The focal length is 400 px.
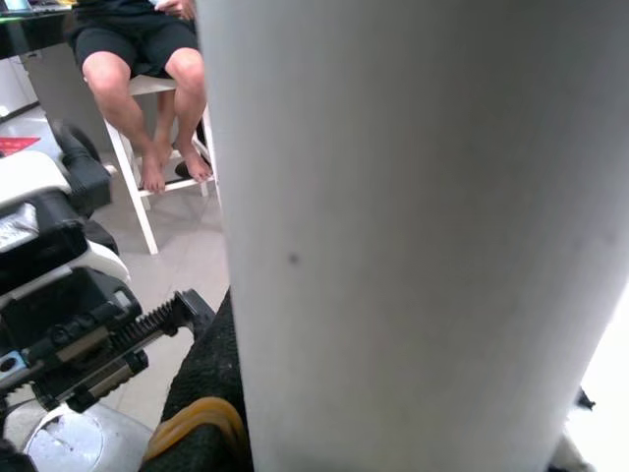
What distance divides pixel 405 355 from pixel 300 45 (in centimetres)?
4.0

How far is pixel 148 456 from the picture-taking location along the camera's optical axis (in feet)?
0.200

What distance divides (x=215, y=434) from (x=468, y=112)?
0.057 meters

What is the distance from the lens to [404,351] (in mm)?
53

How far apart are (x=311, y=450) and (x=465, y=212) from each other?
0.147ft

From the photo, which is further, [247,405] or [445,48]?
[247,405]

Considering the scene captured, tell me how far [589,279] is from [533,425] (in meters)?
0.028

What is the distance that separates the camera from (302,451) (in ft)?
0.208

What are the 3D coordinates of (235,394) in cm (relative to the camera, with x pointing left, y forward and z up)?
(1.3, 6.6, -2.7)

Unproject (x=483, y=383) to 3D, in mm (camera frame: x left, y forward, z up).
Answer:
(-23, 54, -21)

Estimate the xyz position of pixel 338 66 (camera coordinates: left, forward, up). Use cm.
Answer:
(-0.2, 4.1, 1.7)

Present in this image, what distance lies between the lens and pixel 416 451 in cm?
6.0

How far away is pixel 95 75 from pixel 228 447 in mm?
1208

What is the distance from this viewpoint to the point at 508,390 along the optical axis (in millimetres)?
56

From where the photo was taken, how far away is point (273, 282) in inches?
2.12

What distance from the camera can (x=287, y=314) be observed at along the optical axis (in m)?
0.055

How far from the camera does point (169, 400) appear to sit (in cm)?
6.5

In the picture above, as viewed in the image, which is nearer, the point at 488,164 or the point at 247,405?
the point at 488,164

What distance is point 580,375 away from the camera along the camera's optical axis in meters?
0.061

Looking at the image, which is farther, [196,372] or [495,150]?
[196,372]
